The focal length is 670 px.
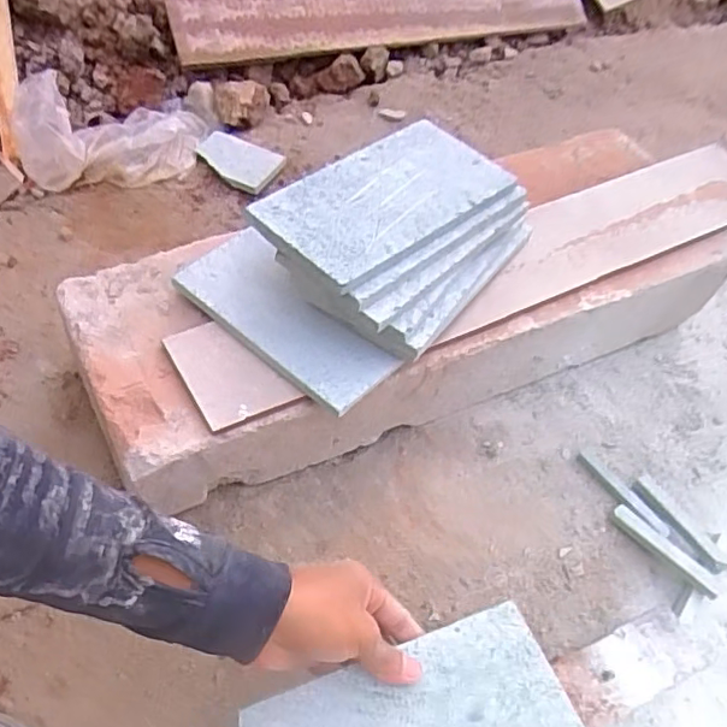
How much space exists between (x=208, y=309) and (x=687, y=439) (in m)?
0.469

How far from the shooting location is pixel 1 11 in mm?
817

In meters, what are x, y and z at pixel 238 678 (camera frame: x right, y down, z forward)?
(-0.091, 0.233, 0.460)

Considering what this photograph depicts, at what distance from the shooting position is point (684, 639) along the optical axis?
510 millimetres

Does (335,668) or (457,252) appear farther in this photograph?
(457,252)

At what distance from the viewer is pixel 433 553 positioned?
0.558 metres

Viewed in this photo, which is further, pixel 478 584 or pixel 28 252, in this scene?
pixel 28 252

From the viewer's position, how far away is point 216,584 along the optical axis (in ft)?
1.094

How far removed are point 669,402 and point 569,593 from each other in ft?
0.813

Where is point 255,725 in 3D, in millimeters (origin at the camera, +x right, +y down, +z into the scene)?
(-63, 214, 364)

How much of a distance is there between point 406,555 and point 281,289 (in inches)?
9.51

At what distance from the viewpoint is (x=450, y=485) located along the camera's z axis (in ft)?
1.988

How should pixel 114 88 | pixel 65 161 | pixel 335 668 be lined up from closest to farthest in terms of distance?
pixel 335 668 < pixel 65 161 < pixel 114 88

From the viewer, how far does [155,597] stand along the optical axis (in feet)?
1.067

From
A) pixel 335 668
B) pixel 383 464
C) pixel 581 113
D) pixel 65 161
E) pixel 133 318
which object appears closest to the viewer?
pixel 335 668

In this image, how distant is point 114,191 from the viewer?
799 mm

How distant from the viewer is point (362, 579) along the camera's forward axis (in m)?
0.399

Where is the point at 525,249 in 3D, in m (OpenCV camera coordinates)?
(0.134, -0.092, 0.634)

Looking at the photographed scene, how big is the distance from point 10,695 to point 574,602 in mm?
447

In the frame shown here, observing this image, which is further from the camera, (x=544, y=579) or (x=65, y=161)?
(x=65, y=161)

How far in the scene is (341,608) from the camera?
36.6cm

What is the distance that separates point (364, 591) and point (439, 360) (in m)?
0.228

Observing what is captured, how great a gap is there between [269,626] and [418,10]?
3.076 ft
